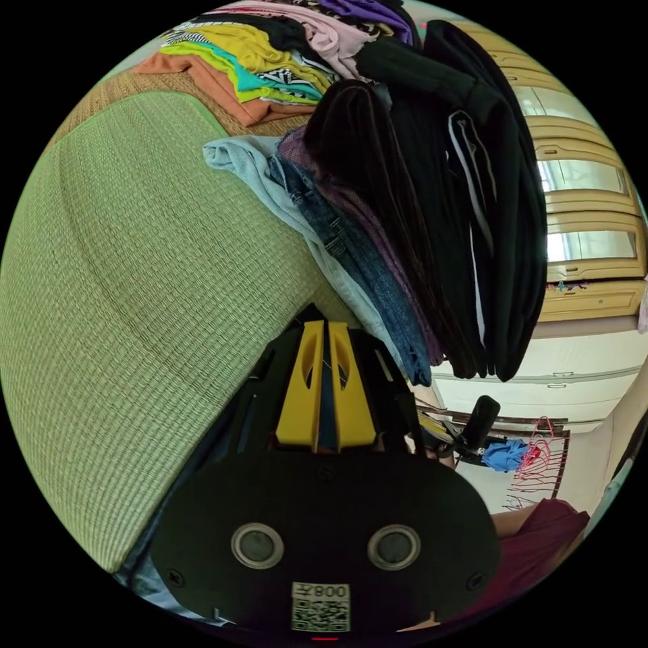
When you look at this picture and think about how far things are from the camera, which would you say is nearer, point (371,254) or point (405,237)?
Point (405,237)
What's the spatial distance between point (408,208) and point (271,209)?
183 mm
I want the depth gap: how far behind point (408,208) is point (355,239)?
64 mm
